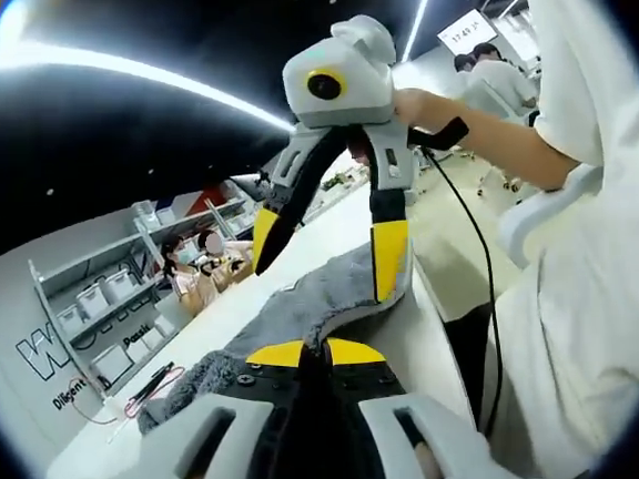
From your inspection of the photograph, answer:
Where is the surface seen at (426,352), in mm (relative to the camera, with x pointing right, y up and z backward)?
(68, -71, -125)

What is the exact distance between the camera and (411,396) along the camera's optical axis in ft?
0.186

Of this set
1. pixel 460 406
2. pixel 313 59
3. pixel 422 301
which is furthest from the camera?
pixel 422 301

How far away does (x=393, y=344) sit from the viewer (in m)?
0.152

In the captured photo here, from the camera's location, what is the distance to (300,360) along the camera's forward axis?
8.9 centimetres

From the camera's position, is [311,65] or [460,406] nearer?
[460,406]

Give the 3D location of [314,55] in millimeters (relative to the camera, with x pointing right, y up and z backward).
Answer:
(-2, 126, -125)

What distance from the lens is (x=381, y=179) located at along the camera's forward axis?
0.151 meters

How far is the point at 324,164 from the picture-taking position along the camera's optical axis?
183mm

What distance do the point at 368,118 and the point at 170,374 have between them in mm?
625

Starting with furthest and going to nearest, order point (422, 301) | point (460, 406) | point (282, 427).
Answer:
point (422, 301) → point (460, 406) → point (282, 427)

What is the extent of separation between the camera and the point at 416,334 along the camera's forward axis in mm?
146

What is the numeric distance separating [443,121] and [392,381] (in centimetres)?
23.3

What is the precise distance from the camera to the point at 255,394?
0.062m

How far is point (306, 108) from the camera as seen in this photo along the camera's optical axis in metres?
0.157

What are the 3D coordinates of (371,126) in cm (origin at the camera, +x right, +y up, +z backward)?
(4.0, 8.6, -16.3)

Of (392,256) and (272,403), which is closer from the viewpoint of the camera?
(272,403)

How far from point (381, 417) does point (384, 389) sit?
0.052 ft

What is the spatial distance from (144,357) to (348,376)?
2.499 meters

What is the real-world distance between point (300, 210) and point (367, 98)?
0.330ft

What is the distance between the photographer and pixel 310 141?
7.04 inches

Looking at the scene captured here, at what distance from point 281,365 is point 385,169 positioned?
13.5 centimetres

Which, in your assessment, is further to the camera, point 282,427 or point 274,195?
point 274,195
